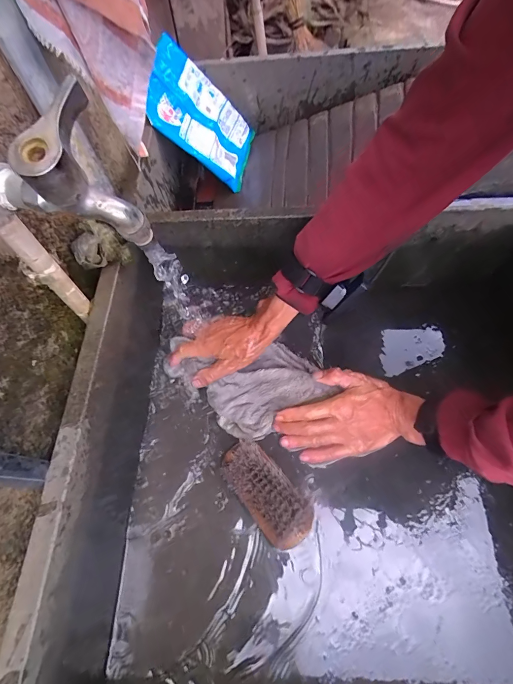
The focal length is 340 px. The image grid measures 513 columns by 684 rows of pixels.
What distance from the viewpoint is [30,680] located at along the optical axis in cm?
25.9

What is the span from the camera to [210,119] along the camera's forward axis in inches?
24.16

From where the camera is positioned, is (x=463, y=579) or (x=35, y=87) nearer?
(x=35, y=87)

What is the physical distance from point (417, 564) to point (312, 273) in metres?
0.35

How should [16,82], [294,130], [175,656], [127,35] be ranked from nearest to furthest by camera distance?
[16,82] < [127,35] < [175,656] < [294,130]

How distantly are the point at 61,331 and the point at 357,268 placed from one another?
0.33 metres

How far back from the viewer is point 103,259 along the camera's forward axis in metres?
0.39

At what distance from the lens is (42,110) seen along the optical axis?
32.2cm

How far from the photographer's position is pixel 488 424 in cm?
31.4

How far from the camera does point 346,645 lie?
0.37 meters

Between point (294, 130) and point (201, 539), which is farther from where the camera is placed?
point (294, 130)

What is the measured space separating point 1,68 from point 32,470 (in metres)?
0.34

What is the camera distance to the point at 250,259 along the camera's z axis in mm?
503

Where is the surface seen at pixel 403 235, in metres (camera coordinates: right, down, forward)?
(0.146, -0.106, 0.334)

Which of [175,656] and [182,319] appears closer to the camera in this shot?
[175,656]

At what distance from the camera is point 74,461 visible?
0.32 metres

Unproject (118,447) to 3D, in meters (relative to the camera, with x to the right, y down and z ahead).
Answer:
(-0.185, 0.141, 0.456)

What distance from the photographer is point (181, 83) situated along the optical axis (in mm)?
566

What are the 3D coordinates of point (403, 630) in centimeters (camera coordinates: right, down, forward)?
(15.7, 30.8, 37.0)

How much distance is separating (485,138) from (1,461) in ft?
1.48

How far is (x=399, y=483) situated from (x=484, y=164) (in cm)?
36.1

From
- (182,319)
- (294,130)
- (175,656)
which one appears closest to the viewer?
(175,656)

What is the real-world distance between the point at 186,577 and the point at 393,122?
1.726 ft
